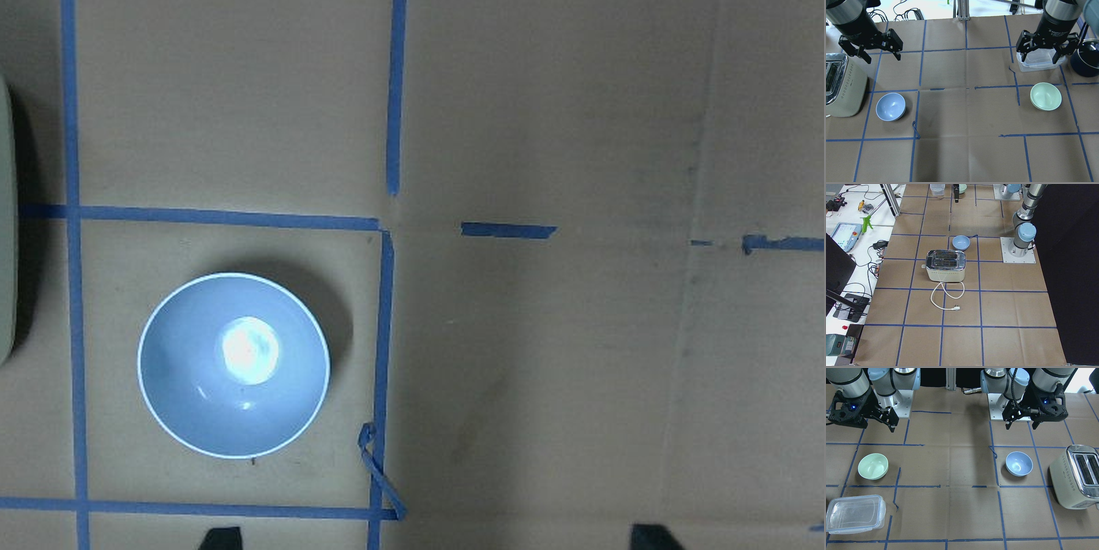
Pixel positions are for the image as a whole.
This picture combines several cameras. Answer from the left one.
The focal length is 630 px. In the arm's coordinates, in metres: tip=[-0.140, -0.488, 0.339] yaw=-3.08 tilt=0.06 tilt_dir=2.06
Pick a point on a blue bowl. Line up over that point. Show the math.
Blue bowl: at (234, 365)
Spot straight below the gripper: (397, 309)
Offset right in the picture ≈ -0.128 m
Offset up in the picture ≈ -0.042 m
Picture right, in the arm's axes = (cos(yaw), sin(yaw)) = (cos(-3.08), sin(-3.08)) = (-0.998, -0.062)
Picture up, in the arm's axes = (-sin(yaw), cos(yaw)) = (0.062, -0.998)
Move = offset right · picture right + offset up · picture up = -0.128 · (-0.998, -0.062) + (-0.042) · (0.062, -0.998) = (0.125, 0.050) m
Goal = tip + move = (-0.140, -0.488) + (0.125, 0.050) = (-0.015, -0.438) m
Distance to move = √(0.125² + 0.050²) = 0.135 m
Lined up to begin with (within 0.02 m)? 0.135 ≥ 0.02, so no
